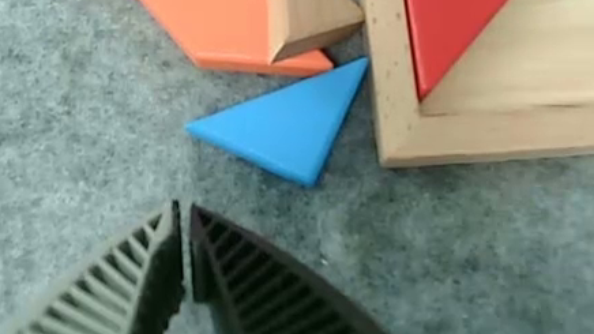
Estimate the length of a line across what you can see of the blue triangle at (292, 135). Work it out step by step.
Real size ≈ 2.4 cm
Endpoints: (276, 91), (310, 184)
Apparent size = sqrt((310 - 276)^2 + (184 - 91)^2) = 99 px
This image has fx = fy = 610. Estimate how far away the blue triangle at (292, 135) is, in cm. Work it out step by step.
Depth = focal length * real size / apparent size = 610 * 2.4 / 99 = 14.8 cm
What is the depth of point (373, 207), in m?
0.15
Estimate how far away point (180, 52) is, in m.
0.17
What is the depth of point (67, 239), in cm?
15.5
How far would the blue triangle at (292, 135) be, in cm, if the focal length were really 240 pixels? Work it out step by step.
Depth = focal length * real size / apparent size = 240 * 2.4 / 99 = 5.8 cm
